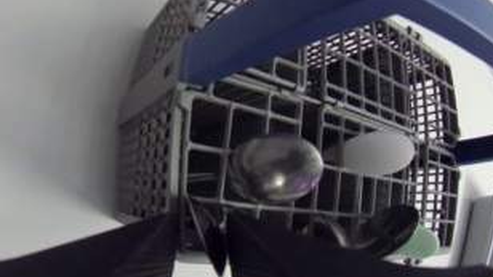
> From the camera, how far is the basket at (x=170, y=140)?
12.9 cm, roughly.
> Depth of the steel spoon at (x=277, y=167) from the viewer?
12.2 cm or so.
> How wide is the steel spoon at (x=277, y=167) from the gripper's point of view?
It's about 3.3 cm across.
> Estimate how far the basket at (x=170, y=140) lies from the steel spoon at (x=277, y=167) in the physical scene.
Looks like 3.9 cm.
